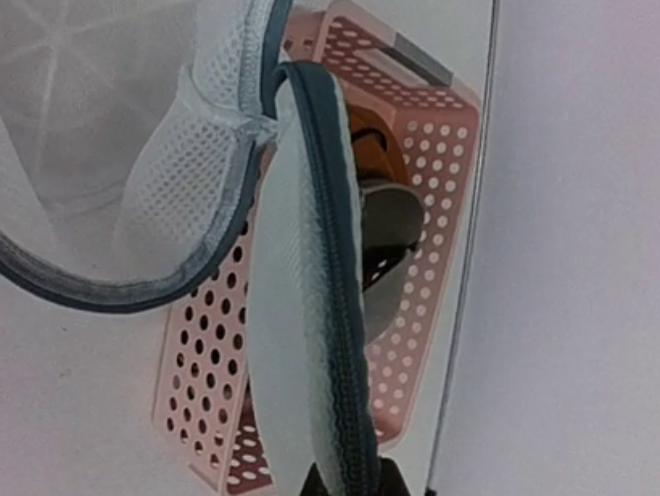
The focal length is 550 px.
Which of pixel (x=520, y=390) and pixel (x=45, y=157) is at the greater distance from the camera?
pixel (x=520, y=390)
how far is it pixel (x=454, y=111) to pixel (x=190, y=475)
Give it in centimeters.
35.0 centimetres
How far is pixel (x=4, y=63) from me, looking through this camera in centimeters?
21.7 centimetres
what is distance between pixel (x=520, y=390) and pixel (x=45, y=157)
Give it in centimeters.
64.8 centimetres
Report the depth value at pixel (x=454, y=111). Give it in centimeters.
43.1 centimetres
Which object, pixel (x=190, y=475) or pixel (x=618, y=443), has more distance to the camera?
pixel (x=618, y=443)
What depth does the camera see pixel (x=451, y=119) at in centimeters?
43.5 centimetres
